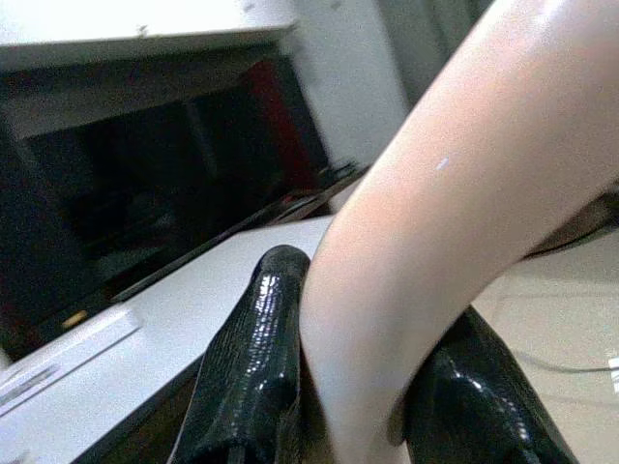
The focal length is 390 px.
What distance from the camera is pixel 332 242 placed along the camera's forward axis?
0.208ft

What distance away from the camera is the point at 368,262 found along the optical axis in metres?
0.06

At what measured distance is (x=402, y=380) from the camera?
60 millimetres

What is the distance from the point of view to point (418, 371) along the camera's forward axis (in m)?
0.06

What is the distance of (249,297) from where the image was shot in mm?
67

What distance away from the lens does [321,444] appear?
64 millimetres

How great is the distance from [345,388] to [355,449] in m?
0.01

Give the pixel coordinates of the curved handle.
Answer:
(445, 242)

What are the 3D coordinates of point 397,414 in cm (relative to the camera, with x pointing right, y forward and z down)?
(1.4, 6.4, 3.1)

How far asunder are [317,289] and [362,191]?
17 mm

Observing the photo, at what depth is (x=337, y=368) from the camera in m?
0.06

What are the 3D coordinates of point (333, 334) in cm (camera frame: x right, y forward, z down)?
(0.4, 6.1, 1.7)

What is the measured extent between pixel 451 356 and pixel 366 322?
14mm

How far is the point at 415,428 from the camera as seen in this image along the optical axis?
0.06 metres
